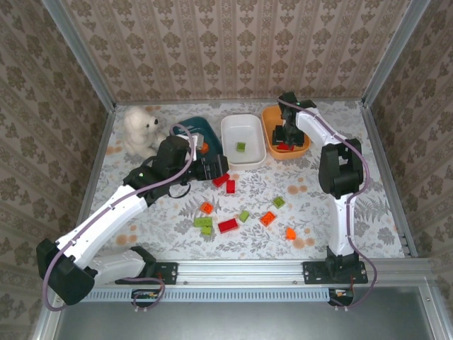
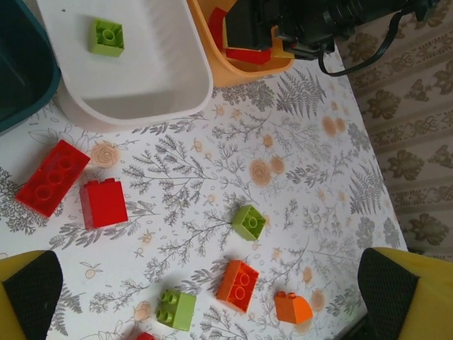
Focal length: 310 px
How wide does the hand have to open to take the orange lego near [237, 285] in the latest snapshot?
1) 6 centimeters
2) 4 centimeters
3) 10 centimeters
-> 2
